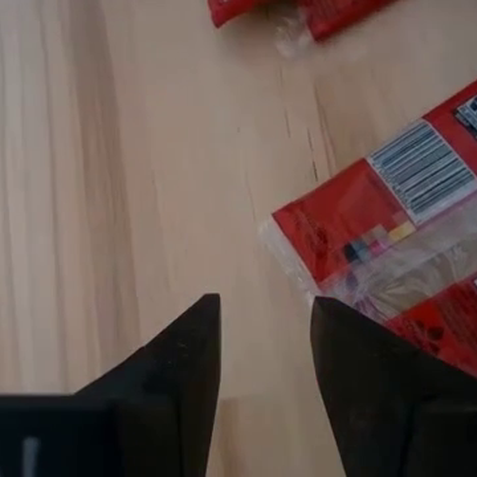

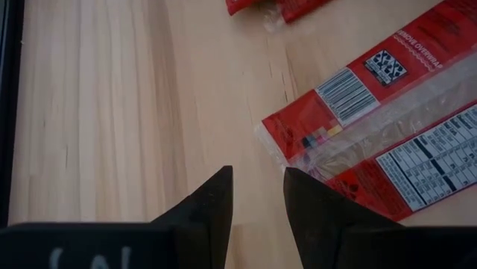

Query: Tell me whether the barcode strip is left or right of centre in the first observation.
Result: Right.
